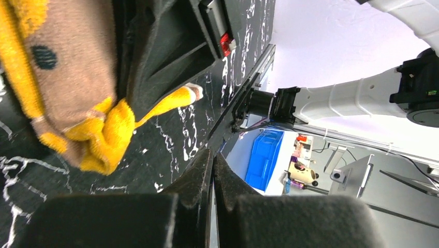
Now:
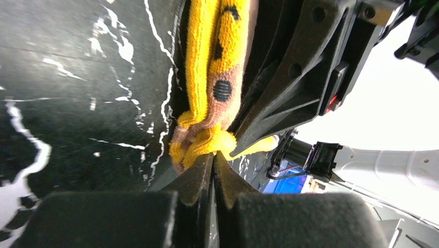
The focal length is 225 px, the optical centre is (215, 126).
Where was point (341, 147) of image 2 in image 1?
[299, 90]
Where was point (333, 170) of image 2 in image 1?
[294, 114]
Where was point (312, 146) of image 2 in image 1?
[274, 95]
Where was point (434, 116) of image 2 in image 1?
[388, 47]
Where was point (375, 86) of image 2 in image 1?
[331, 25]
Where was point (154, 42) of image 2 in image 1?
out of view
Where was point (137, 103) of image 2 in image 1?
out of view
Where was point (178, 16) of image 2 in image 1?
out of view
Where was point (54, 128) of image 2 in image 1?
out of view
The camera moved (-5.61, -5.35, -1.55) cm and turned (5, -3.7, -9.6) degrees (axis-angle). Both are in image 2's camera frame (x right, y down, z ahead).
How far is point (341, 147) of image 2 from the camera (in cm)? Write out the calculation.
Match in image 1: (299, 90)
Lens distortion: small
Corrected for the turn = (299, 90) rotated by (-5, 3.7, 9.6) degrees = (319, 125)
Parallax in x = 319 - 341 = -22 px
Pixels from centre = 319 - 215 = 104 px
Depth = (focal length * move right - pixels from centre * move ahead) / parallax = (225 * (-5.61) - 104 * (-1.55)) / (-22) = (-1262.25 - (-161.2)) / (-22) = -1101.05 / (-22) = 50.0 cm
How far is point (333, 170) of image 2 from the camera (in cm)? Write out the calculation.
Match in image 1: (294, 114)
Lens distortion: small
Corrected for the turn = (294, 114) rotated by (-5, 3.7, 9.6) degrees = (310, 148)
Parallax in x = 310 - 333 = -23 px
Pixels from centre = 310 - 215 = 95 px
Depth = (focal length * move right - pixels from centre * move ahead) / parallax = (225 * (-5.61) - 95 * (-1.55)) / (-23) = (-1262.25 - (-147.25)) / (-23) = -1115 / (-23) = 48.5 cm
